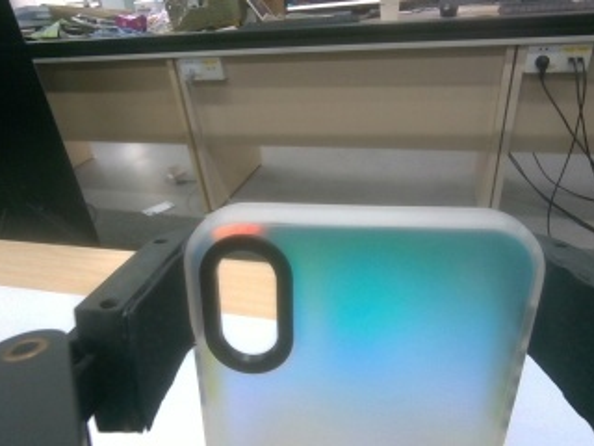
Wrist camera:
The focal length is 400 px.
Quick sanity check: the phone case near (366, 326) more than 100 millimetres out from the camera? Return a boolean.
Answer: False
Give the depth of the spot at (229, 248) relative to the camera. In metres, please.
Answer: The depth is 0.070 metres.
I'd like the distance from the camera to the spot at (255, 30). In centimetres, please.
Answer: I'd estimate 124.5 centimetres.
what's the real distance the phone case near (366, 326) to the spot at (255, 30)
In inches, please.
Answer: Approximately 52.3 inches.
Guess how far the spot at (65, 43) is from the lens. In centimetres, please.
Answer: It's 137.8 centimetres away.
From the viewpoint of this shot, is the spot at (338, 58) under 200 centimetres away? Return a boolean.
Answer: True
